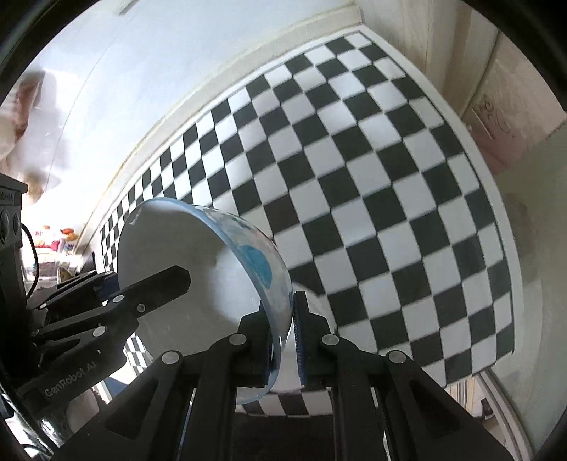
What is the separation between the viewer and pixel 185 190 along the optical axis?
0.32 meters

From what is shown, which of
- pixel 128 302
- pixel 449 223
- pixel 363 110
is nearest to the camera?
pixel 128 302

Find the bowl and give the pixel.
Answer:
(198, 283)

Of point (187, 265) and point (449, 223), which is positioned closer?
point (187, 265)

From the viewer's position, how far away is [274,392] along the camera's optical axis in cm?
25.5

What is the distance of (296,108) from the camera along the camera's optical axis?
0.800 feet

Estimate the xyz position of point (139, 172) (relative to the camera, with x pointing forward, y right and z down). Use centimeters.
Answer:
(40.0, -32.5, -15.4)

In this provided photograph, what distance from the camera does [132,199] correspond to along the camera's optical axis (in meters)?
0.41

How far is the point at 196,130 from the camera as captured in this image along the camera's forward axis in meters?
0.32

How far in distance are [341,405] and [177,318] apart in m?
0.13

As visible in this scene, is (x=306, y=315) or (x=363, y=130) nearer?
(x=306, y=315)

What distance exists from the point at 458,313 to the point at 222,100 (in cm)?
43.9

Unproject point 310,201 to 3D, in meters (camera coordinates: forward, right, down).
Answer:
(0.238, 0.031, -0.042)

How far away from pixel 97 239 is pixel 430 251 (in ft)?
2.75

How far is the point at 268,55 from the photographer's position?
0.832 feet

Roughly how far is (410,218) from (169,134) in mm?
429

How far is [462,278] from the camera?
0.541ft

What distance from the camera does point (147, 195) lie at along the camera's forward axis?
0.38 metres
